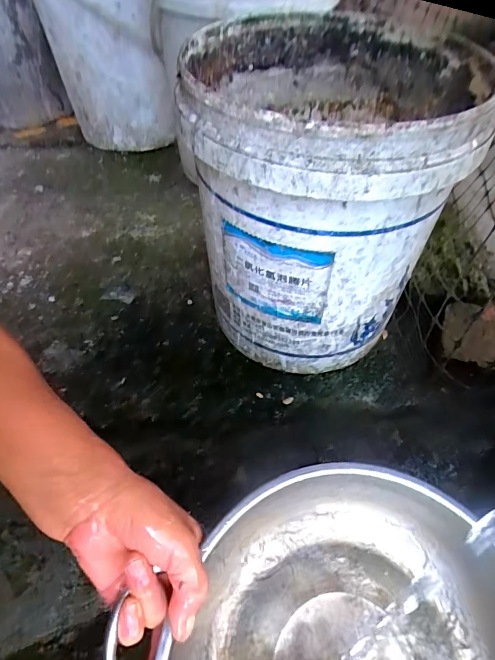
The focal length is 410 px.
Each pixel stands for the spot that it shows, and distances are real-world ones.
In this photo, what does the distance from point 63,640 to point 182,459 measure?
0.607ft

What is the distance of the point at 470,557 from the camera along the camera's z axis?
0.351 m

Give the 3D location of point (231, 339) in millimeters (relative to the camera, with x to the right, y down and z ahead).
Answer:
(-22, 13, 576)

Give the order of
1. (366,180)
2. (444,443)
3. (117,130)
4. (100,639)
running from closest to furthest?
(366,180) < (100,639) < (444,443) < (117,130)

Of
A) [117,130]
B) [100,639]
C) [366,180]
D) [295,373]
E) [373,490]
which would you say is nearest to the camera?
[366,180]

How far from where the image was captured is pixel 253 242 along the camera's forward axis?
1.312 ft

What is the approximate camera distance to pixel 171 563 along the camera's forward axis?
0.264 meters

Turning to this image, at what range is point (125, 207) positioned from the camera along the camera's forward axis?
0.836m

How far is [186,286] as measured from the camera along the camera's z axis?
0.665 meters

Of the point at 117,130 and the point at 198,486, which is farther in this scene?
the point at 117,130

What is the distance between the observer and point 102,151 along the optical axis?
97.6 cm

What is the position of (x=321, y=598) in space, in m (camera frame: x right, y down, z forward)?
(0.060, 0.218, 0.342)

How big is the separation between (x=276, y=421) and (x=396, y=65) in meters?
0.442

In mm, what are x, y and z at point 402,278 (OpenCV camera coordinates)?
(173, -57, 458)

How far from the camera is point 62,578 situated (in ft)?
1.304

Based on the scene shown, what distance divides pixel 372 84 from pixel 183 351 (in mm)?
423

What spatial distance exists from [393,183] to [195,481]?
0.331 metres

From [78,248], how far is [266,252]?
0.458 meters

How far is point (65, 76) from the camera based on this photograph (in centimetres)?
92.2

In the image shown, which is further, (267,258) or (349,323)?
(349,323)

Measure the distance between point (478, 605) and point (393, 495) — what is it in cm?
10.3

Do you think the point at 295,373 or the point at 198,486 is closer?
the point at 198,486

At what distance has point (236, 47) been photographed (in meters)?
0.464
